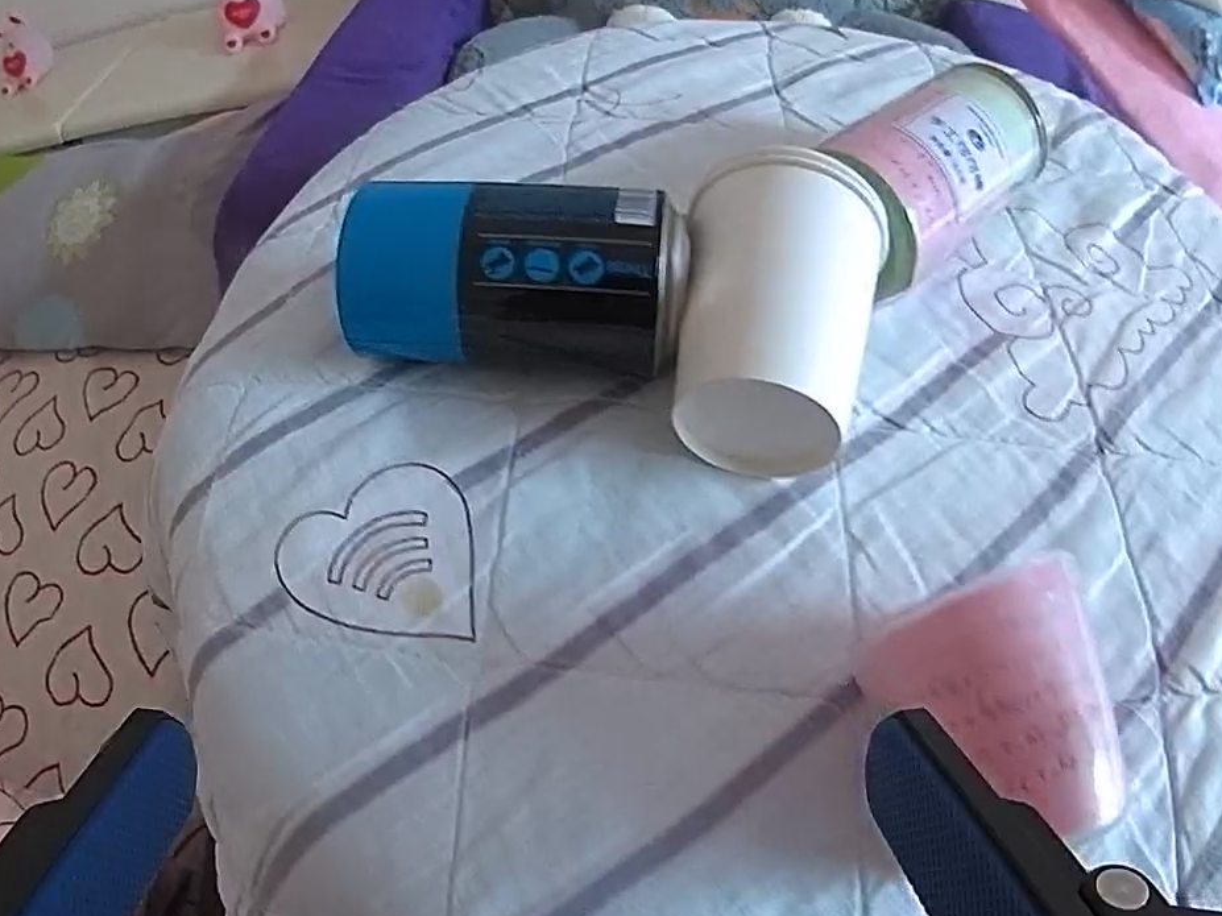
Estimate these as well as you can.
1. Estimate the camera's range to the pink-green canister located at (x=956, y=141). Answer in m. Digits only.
0.264
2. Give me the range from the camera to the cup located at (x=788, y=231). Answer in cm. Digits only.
23.8
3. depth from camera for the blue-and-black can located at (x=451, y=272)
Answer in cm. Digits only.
25.3
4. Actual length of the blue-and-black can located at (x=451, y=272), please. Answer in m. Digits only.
0.114
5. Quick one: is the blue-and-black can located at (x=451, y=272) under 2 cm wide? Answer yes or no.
No
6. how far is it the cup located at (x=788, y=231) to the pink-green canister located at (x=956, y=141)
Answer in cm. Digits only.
10.4
